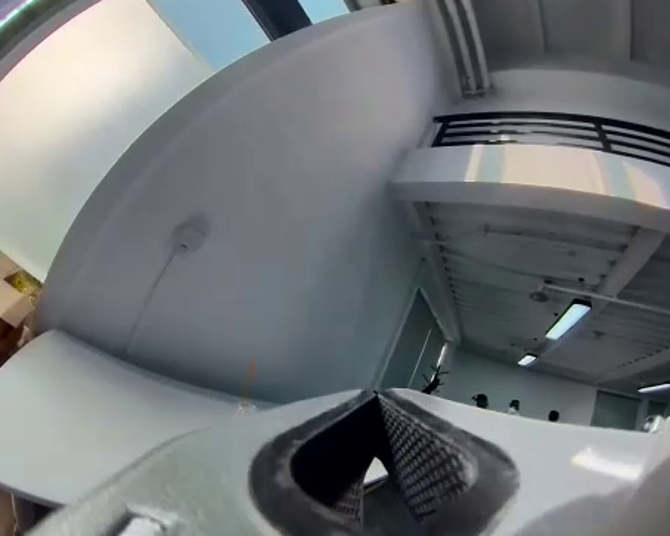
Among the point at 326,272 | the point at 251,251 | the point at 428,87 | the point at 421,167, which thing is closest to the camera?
the point at 251,251

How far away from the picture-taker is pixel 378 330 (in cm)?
191.4

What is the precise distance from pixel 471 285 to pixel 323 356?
2.362m

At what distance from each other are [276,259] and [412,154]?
4.645 feet

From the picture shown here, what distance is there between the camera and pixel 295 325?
1230 mm

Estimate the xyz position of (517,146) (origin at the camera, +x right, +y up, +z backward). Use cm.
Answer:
(121.4, 88.4, -113.5)

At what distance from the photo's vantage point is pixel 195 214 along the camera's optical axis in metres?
0.809

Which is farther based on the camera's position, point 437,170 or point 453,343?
point 453,343

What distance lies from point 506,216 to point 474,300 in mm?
1951

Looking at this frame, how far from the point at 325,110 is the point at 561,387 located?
5960mm

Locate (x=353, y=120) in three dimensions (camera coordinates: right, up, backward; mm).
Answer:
(86, 927, -1275)

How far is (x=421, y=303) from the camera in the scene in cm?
305.6

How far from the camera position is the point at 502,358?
3811mm

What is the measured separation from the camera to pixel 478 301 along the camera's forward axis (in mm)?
2963

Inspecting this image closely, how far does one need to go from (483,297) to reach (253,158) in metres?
3.253

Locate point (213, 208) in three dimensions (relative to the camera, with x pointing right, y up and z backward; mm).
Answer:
(-485, 235, -853)

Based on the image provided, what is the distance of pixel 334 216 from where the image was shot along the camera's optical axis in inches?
51.87

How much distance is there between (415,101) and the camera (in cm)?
173.5

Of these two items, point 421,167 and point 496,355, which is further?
point 496,355

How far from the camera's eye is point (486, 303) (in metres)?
2.884

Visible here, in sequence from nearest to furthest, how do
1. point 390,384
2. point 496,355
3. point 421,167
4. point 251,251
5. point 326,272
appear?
point 251,251 → point 326,272 → point 421,167 → point 390,384 → point 496,355

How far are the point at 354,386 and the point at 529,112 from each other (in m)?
3.050

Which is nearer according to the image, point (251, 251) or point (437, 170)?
point (251, 251)
